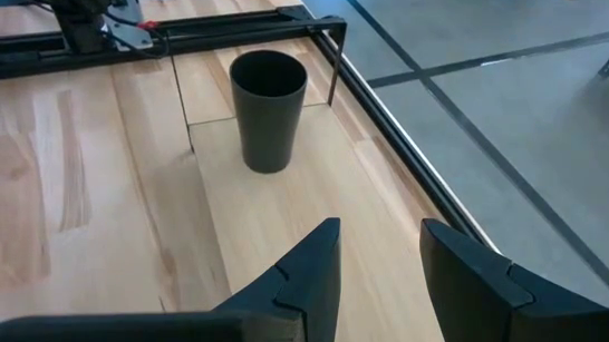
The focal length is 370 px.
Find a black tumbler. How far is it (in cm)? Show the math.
Location: (269, 76)
Edges: (268, 50), (268, 172)
Span in the image = 172 − 50 = 122 px
True span ≈ 14.3 cm
Distance from the camera = focal length × true span ÷ span in the image = 370 × 14.3 ÷ 122 = 43.4 cm
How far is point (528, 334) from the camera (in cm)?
5.7
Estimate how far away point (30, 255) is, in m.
0.383
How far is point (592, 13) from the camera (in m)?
3.306
